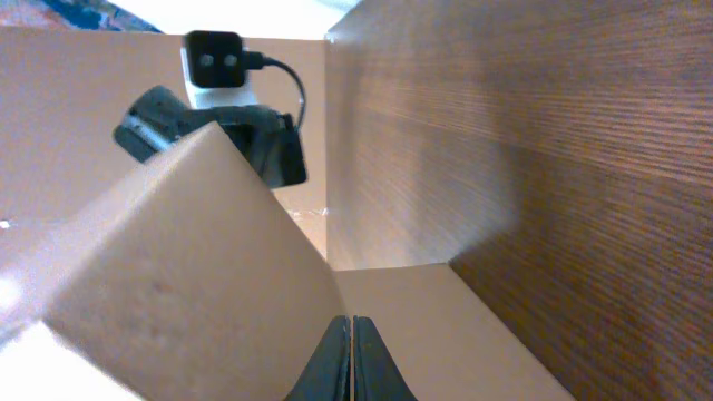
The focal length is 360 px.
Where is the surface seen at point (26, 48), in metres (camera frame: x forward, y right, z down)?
(0.721, -0.657, -0.303)

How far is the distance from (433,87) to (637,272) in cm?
20.8

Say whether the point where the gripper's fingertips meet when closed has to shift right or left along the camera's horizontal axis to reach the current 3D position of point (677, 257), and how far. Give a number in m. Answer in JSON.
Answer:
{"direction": "right", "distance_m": 0.115}

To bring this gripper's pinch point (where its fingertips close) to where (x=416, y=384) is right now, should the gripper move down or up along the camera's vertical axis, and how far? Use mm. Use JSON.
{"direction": "down", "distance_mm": 53}

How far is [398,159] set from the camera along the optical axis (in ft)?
1.305

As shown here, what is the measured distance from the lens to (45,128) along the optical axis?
75.2 centimetres

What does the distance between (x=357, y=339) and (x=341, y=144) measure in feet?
2.086

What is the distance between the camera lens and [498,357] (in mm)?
198

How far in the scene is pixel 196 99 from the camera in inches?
11.51

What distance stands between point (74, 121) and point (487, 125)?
0.868 m

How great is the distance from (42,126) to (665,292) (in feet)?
3.287

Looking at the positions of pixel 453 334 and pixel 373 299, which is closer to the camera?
pixel 453 334

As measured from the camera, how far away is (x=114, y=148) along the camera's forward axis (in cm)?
78.6

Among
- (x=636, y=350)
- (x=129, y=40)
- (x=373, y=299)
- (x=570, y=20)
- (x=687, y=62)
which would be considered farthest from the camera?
(x=129, y=40)

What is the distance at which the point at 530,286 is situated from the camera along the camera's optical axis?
202 mm

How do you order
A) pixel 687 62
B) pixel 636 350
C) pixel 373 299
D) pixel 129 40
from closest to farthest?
pixel 687 62, pixel 636 350, pixel 373 299, pixel 129 40

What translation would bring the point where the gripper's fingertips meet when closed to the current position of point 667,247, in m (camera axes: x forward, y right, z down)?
(0.035, 0.115, -0.017)

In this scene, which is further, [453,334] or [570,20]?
[453,334]

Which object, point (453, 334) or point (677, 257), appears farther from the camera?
point (453, 334)

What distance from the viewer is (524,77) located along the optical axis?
0.648 feet

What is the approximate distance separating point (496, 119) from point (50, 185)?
3.030ft

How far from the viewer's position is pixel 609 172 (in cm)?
15.0

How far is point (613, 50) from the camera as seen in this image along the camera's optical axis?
0.145m

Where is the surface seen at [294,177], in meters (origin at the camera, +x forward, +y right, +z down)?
(0.307, -0.050, -0.018)

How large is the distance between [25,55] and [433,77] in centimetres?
86.2

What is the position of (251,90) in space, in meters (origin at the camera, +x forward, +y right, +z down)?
(0.313, -0.088, -0.094)

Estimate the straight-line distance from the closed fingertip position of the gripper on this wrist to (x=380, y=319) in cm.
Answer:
13.0
